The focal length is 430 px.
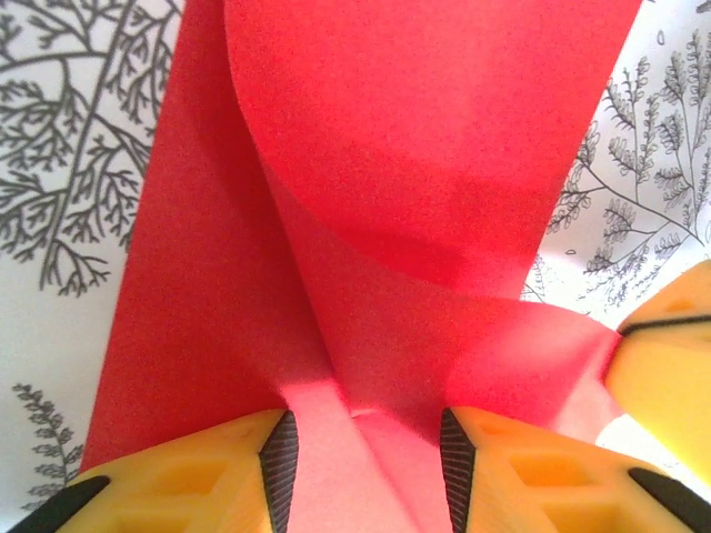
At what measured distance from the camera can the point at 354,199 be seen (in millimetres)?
84

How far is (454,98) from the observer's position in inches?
3.45

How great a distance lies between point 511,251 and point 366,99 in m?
0.06

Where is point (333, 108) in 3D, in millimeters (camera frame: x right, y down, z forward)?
(-4, -28, 75)

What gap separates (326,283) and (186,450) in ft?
0.12

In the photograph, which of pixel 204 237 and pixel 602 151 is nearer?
pixel 204 237

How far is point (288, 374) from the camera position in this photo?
3.44 inches

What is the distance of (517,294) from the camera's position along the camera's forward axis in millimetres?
119

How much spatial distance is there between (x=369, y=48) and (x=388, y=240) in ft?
0.12

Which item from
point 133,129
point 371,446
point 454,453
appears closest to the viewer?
point 133,129

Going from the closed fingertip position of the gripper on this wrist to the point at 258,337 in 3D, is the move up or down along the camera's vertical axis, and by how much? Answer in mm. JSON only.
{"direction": "up", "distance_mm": 21}

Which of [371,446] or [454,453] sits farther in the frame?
[371,446]

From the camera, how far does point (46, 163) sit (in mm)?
57

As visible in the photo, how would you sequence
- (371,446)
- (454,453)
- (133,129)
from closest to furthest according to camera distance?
(133,129) < (454,453) < (371,446)

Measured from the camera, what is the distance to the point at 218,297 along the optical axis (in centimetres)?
7.5

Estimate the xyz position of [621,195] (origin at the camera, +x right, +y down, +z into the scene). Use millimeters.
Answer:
(80, -22, 130)

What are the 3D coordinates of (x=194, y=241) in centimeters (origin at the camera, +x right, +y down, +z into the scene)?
(-2.7, -0.4, 7.0)

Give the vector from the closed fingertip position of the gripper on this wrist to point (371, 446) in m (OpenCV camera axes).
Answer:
(0.001, 0.009, 0.011)

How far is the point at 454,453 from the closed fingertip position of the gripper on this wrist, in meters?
0.02

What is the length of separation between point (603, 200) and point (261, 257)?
104mm

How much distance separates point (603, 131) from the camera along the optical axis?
11.5cm

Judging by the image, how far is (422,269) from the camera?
0.10 m

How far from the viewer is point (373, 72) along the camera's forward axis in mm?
76

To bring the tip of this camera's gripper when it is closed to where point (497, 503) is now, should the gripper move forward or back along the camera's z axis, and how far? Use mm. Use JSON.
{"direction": "back", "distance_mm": 34}

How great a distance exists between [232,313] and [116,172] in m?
0.03

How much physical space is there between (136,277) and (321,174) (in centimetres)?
3.5
